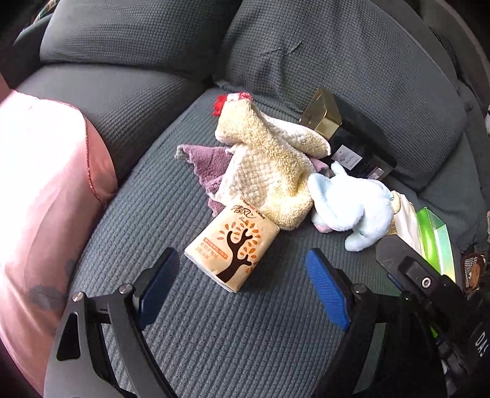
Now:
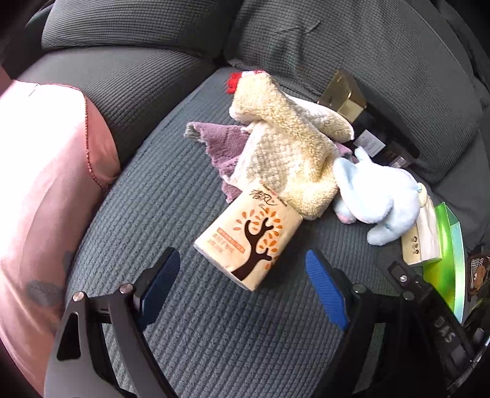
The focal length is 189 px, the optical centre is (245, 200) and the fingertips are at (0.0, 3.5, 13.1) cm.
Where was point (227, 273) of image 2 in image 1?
[213, 277]
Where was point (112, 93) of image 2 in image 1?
[109, 114]
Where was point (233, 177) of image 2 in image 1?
[218, 194]
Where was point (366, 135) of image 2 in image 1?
[343, 150]
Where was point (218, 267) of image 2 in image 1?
[205, 272]
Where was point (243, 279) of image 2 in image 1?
[226, 281]
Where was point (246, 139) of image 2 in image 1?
[229, 160]
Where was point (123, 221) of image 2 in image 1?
[122, 232]
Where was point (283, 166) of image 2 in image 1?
[262, 183]
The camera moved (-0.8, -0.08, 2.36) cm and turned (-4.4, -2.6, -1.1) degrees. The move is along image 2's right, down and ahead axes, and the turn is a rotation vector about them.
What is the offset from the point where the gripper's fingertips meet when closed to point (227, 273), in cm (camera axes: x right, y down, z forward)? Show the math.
Same point in image 1: (213, 277)
Lens distortion: too large to triangulate
Depth by eye ≈ 12.5 cm
Right of the camera ≈ -1.3 cm
Down from the camera ≈ 5.1 cm
Offset = (right, down, depth) - fingertips = (-1.3, 5.1, 12.5) - (0.0, 3.5, 13.1) = (-1.3, 1.6, -0.6) cm
Would the fingertips close on that exact spot? maybe
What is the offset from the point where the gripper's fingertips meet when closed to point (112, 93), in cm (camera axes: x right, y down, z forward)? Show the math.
Same point in image 1: (109, 114)
Lens distortion: too large to triangulate
Depth by eye ≈ 17.2 cm
Right of the camera ≈ -17.4 cm
Down from the camera ≈ -14.1 cm
Offset = (right, down, depth) - fingertips = (-17.4, -14.1, 17.2) - (0.0, 3.5, 13.1) = (-17.4, -17.6, 4.1) cm
Would the fingertips close on that exact spot? no
